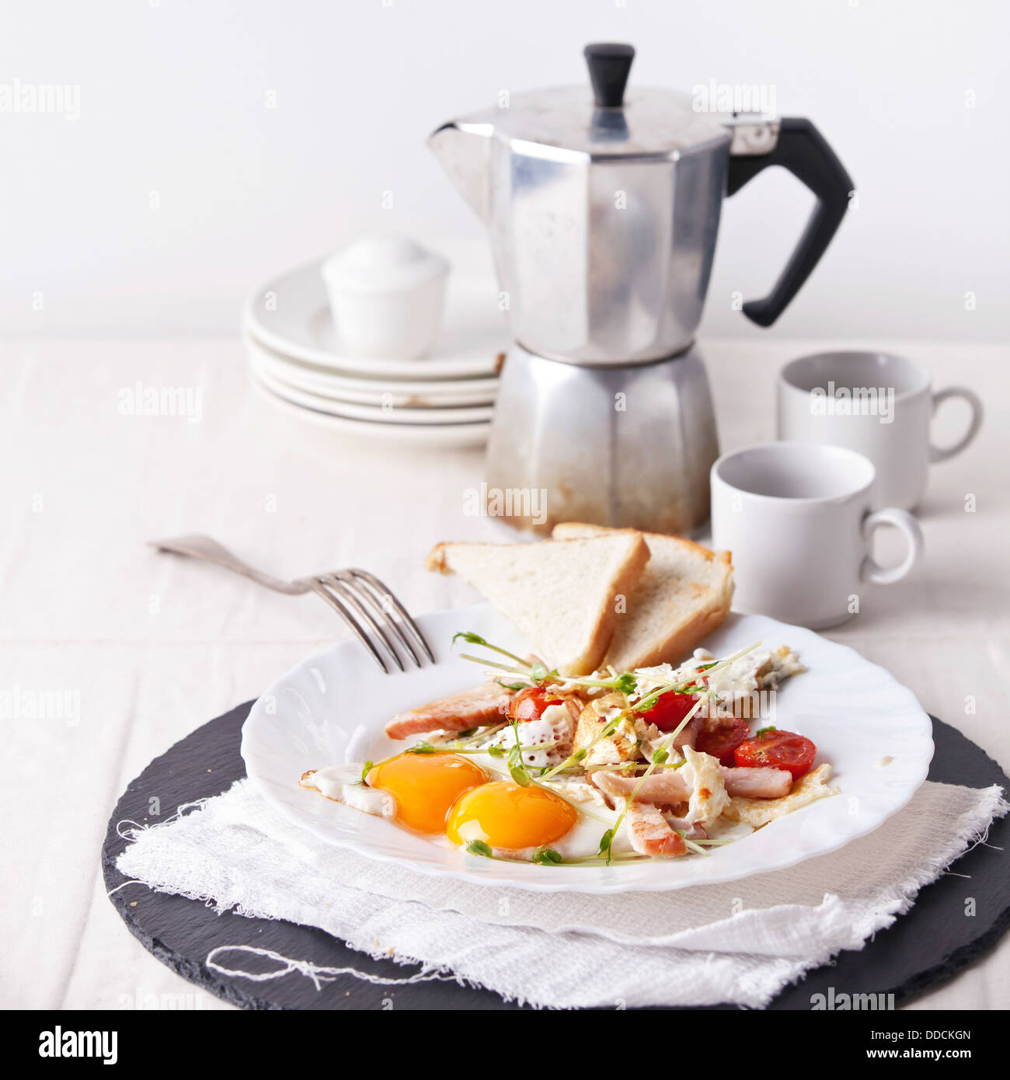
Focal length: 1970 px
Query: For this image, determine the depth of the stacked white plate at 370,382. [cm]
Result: 94.1 cm.
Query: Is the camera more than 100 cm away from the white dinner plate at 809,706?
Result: No.
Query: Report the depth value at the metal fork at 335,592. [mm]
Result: 816 mm.
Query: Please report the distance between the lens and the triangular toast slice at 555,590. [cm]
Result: 80.5 cm.
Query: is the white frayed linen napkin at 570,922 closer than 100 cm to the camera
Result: Yes.
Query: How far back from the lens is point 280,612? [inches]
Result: 33.5 in.
